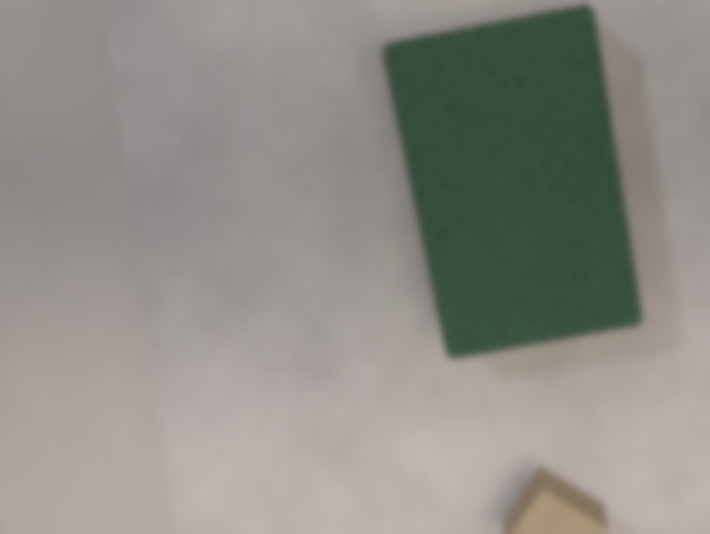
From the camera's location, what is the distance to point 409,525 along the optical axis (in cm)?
38.4

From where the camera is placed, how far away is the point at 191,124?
369 mm

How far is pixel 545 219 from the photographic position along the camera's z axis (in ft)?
1.075

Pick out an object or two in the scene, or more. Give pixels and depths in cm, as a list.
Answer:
- sponge (514, 181): 32.7 cm
- block (555, 525): 35.3 cm

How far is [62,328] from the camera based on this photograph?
0.390 meters

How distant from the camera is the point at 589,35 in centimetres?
31.7
